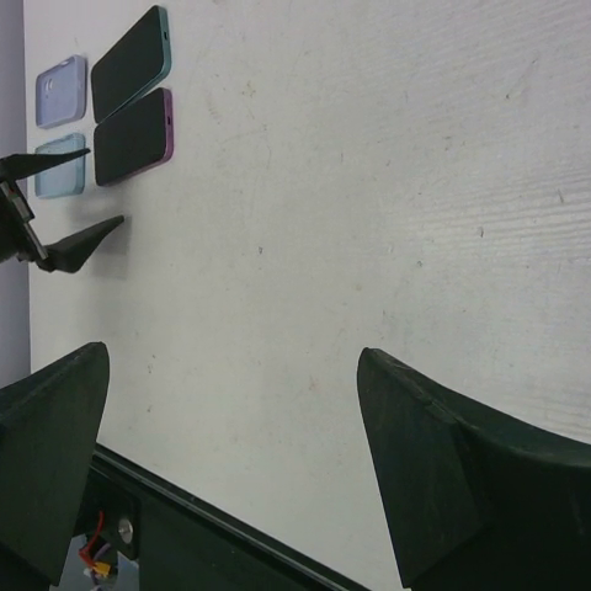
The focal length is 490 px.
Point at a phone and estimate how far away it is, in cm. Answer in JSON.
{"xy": [137, 62], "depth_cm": 48.3}
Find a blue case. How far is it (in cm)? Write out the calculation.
Position in the image: (60, 86)
Edge pixels: (61, 63), (61, 123)
Apparent size = 123 - 63 = 60 px
True size: about 8.2 cm
Depth = focal length * true size / apparent size = 490 * 8.2 / 60 = 67.0 cm
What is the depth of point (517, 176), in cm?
23.5
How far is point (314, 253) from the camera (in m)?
0.332
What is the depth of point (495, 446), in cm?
7.2
